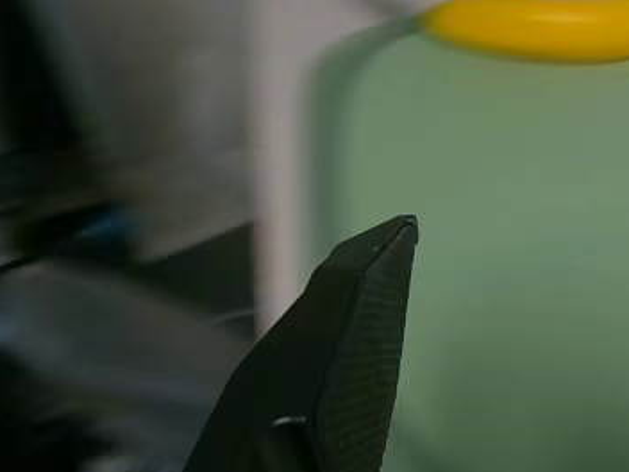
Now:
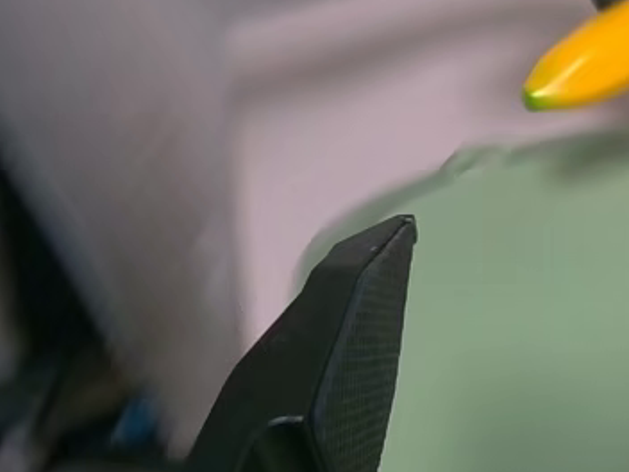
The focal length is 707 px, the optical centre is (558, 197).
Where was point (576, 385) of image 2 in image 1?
[544, 218]
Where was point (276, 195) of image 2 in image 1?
[284, 21]
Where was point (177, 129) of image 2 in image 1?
out of view
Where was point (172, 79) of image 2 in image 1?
out of view
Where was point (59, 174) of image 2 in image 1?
out of view
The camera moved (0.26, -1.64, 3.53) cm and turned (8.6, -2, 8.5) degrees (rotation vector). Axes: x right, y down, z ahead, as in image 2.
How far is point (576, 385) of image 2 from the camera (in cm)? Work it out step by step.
Match in image 1: (544, 218)
Lens distortion: small
With the camera's turn undone = (544, 218) rotated by (-8.6, 2, -8.5) degrees = (580, 325)
Parallax in y = 325 - 385 = -60 px
Pixels from centre = 325 - 197 = 128 px
Depth = (focal length · move down - pixels from centre · move ahead) / parallax = (707 · (-1.64) - 128 · 3.53) / (-60) = (-1159.48 - 451.84) / (-60) = -1611.32 / (-60) = 26.9 cm
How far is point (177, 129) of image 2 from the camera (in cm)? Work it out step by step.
Match in image 1: out of view, so can't triangulate
Depth ≈ 81.7 cm
